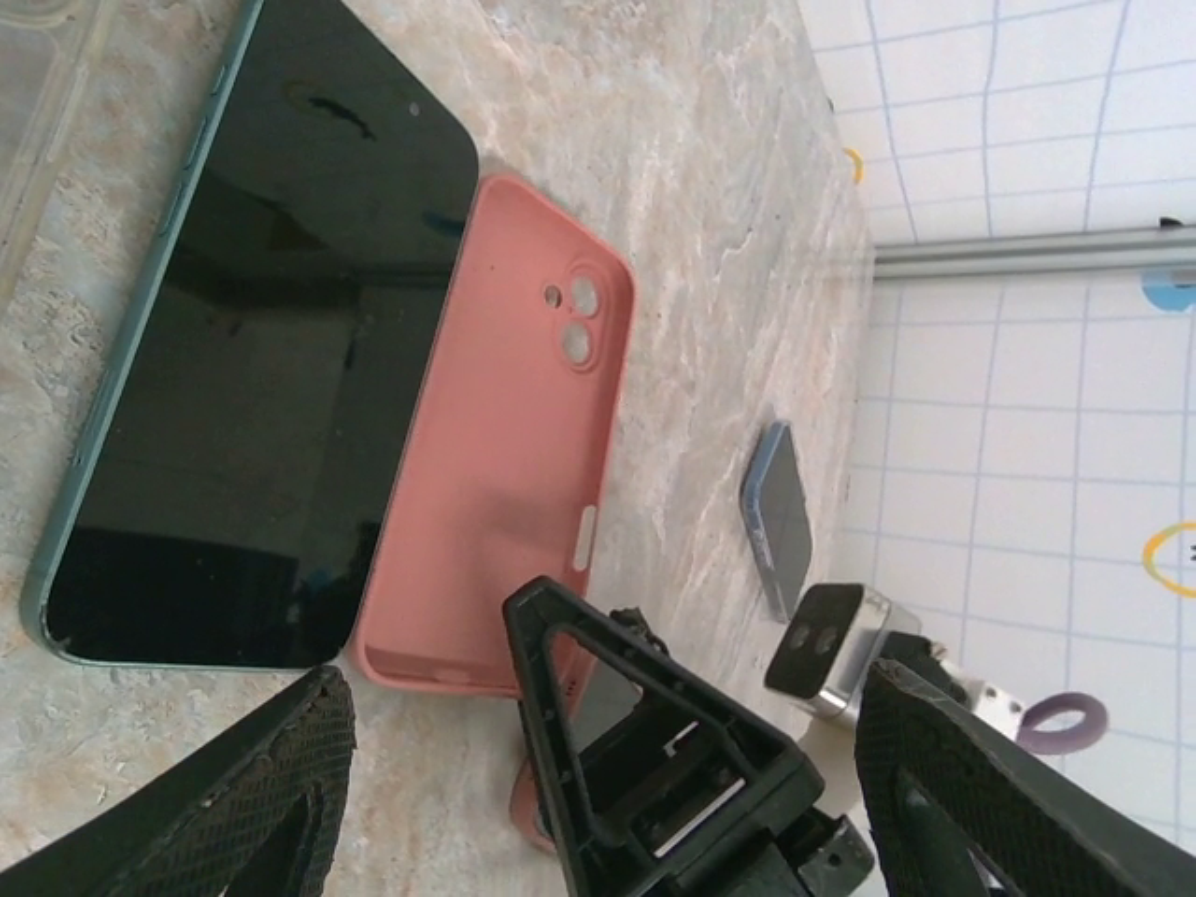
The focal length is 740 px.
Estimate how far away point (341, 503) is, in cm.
17.5
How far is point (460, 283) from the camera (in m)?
0.210
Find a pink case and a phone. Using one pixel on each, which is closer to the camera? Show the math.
Pink case: pixel (496, 494), depth ~ 23.0 cm
Phone: pixel (210, 541), depth ~ 14.7 cm
Compare the depths: 14.7 < 23.0
Answer: phone
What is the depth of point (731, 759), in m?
0.181
